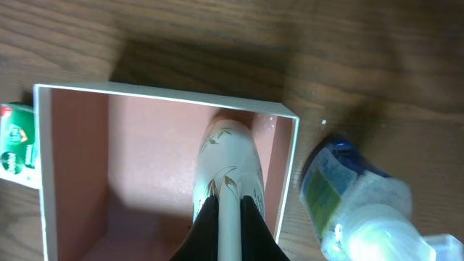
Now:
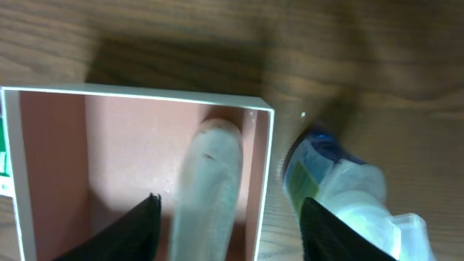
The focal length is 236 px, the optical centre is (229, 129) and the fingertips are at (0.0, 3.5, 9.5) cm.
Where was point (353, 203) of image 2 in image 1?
[378, 217]
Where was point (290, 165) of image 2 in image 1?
[308, 173]
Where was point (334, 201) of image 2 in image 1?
[358, 214]
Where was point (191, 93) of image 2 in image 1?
[213, 96]
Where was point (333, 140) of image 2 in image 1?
[353, 148]
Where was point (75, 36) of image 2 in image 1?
[103, 36]
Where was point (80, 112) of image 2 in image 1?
[103, 110]
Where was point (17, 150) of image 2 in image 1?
[45, 145]
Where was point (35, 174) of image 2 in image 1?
[60, 169]
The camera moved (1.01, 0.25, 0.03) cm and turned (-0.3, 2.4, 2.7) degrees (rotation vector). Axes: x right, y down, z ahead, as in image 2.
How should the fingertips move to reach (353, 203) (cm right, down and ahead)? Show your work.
In image 1: (378, 217)
Lens distortion: small
Without the rotation = (378, 217) rotated by (0.3, -2.4, -2.7) degrees = (368, 207)
Parallax in x = 368 - 353 = 15 px
Pixels from centre = 368 - 229 = 139 px
Depth = (focal length * move right - pixels from centre * move ahead) / parallax = (236 * 1.01 - 139 * 0.03) / 15 = (238.36 - 4.17) / 15 = 234.19 / 15 = 15.6 cm
Right of the camera = (x - centre x) * depth / focal length = (353 - 229) * 15.6 / 236 = 8.2 cm
Down from the camera = (y - centre y) * depth / focal length = (203 - 129) * 15.6 / 236 = 4.9 cm
Offset = (right, down, depth) - fingertips = (8.2, 4.9, 15.6) - (0.0, 3.5, 9.5) = (8.2, 1.4, 6.1) cm
If I closed now, would that point be between the fingertips? no
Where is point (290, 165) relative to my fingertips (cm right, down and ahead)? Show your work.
In image 1: (308, 173)
Lens distortion: small
Without the rotation = (308, 173) rotated by (0.3, -2.4, -2.7) degrees = (299, 168)
Parallax in x = 299 - 290 = 9 px, too small to triangulate
Estimated depth ~ 24.6 cm
Right of the camera = (x - centre x) * depth / focal length = (290 - 229) * 24.6 / 236 = 6.4 cm
Down from the camera = (y - centre y) * depth / focal length = (165 - 129) * 24.6 / 236 = 3.8 cm
Offset = (right, down, depth) - fingertips = (6.4, 3.8, 24.6) - (0.0, 3.5, 9.5) = (6.4, 0.3, 15.1) cm
If I closed now, would that point be between the fingertips? no
